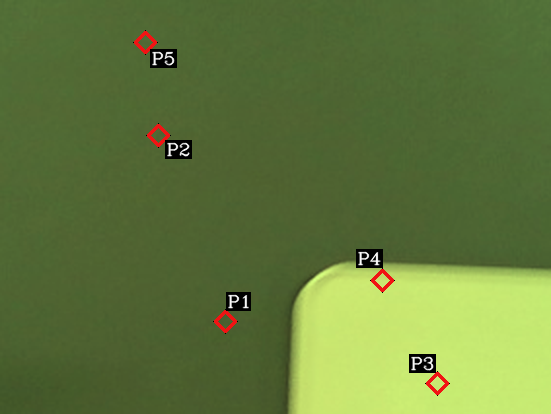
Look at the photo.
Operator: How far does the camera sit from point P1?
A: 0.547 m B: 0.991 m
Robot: A
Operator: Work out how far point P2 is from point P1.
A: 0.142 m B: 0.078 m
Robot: A
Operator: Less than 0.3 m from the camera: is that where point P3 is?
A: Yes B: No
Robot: B
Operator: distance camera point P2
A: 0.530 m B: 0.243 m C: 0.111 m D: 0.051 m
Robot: A
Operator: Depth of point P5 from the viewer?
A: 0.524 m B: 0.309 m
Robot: A
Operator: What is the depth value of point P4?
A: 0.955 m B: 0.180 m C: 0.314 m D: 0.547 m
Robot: D
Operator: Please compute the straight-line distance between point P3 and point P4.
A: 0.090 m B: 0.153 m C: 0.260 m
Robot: A
